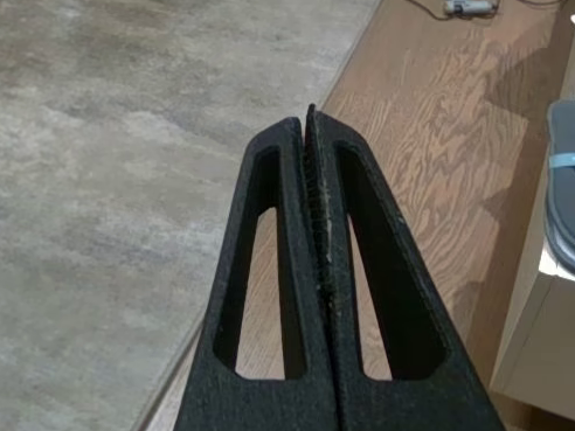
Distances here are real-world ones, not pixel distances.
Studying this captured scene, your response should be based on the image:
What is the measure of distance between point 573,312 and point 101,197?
0.91m

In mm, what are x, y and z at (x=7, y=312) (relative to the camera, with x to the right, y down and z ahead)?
(-495, 169, 1309)

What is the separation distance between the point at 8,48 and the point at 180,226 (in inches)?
28.15

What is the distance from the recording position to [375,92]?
66.51 inches

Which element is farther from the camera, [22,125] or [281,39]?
[281,39]

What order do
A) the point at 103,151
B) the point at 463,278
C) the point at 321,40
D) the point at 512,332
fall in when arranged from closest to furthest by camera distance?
the point at 512,332, the point at 463,278, the point at 103,151, the point at 321,40

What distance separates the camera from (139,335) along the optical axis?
1286 millimetres

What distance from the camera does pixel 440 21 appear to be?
1857 millimetres

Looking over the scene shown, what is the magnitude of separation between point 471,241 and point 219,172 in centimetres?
50.7

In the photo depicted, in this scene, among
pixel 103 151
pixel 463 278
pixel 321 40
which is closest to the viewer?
pixel 463 278

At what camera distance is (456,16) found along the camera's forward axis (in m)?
1.87

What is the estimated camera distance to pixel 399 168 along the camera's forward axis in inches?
60.50

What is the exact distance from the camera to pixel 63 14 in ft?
6.11

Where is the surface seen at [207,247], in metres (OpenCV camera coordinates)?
(-0.151, 0.055, 1.383)

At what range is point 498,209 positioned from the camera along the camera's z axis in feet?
4.86

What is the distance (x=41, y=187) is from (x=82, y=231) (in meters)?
0.15

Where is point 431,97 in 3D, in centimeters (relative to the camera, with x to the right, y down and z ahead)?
(31.3, -26.4, 168.1)

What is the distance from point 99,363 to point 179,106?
63.3 centimetres

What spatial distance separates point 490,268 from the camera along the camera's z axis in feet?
4.58

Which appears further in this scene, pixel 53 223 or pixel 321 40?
pixel 321 40

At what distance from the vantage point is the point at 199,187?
59.08 inches

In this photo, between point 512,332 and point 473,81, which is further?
point 473,81

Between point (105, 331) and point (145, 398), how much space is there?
0.488ft
